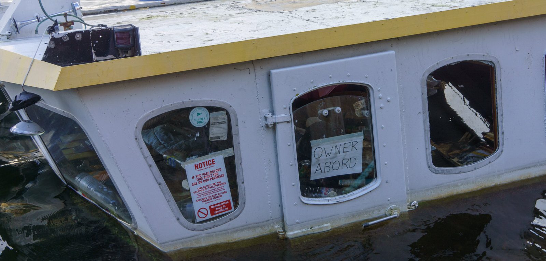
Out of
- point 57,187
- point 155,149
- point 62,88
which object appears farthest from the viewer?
point 57,187

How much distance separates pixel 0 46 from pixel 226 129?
1661mm

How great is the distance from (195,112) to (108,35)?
718 mm

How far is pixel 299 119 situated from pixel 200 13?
1.99 m

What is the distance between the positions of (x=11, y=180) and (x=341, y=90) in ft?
12.8

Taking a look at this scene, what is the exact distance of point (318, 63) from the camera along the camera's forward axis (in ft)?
9.93

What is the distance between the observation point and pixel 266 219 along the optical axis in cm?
327

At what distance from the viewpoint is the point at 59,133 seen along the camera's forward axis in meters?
3.42

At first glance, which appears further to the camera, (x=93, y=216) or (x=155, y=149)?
(x=93, y=216)

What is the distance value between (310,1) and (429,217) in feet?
7.73

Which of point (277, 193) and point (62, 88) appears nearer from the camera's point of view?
point (62, 88)

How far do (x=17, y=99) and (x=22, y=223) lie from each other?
1.89 meters

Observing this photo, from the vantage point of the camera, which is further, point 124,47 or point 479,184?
point 479,184

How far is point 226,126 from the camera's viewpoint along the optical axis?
301cm

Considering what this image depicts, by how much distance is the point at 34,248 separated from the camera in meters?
3.57

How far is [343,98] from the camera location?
10.5ft

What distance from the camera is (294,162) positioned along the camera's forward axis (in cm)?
314

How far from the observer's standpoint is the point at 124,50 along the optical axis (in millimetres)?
2607

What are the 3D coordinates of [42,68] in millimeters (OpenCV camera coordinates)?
(-1322, -355, 2510)

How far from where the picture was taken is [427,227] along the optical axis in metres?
3.40

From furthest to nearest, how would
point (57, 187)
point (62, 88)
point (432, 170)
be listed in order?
point (57, 187)
point (432, 170)
point (62, 88)

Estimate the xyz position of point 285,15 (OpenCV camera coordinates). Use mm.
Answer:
(108, -968, 3678)

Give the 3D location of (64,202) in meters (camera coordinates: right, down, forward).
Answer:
(-2.04, 0.70, 4.28)
